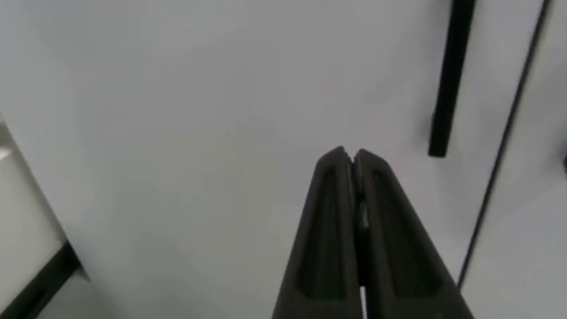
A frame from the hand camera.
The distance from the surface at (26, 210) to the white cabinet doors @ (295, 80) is 33 centimetres.
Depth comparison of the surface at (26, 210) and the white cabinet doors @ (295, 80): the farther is the surface at (26, 210).
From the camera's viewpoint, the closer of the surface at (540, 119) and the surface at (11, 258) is the surface at (540, 119).
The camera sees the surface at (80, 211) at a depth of 45 centimetres.
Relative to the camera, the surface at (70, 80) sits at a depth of 34 centimetres.
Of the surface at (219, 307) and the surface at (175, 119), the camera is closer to the surface at (175, 119).
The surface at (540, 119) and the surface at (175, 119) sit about 25 centimetres from each other.
